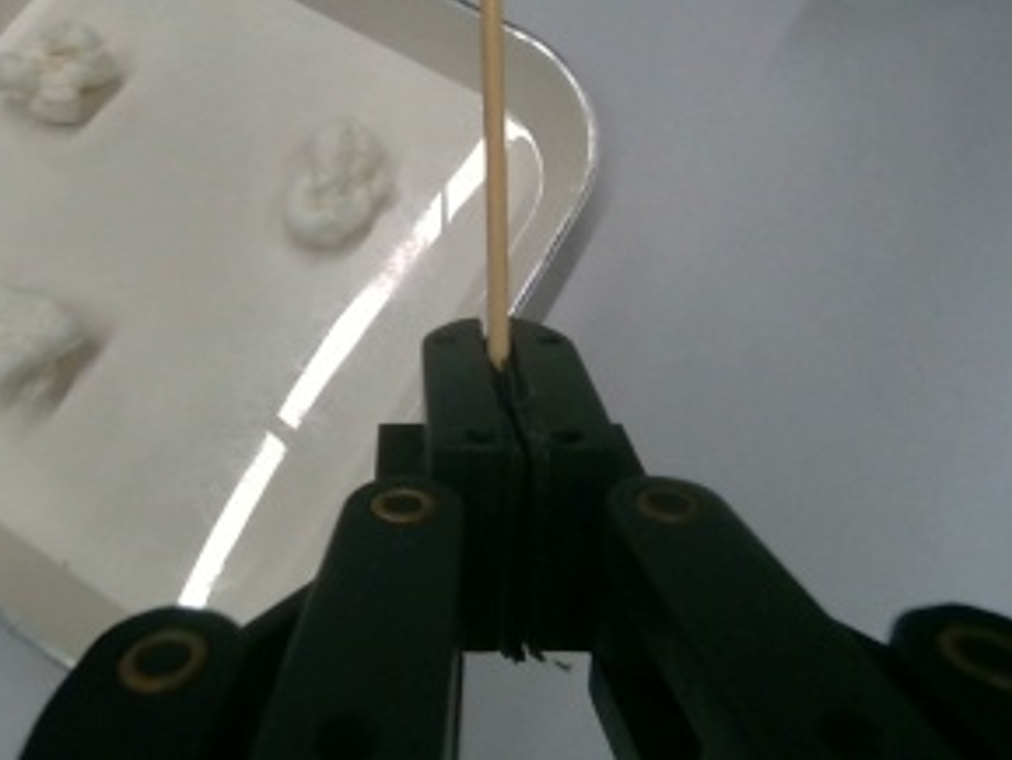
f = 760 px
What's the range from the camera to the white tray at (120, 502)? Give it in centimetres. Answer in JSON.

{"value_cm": 15}

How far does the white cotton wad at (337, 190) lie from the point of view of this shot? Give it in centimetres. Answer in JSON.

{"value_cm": 16}

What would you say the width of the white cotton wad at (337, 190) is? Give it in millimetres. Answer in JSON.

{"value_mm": 19}

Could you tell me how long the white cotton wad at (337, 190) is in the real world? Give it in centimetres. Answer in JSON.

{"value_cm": 3}

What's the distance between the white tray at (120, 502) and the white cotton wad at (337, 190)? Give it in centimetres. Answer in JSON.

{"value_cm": 8}

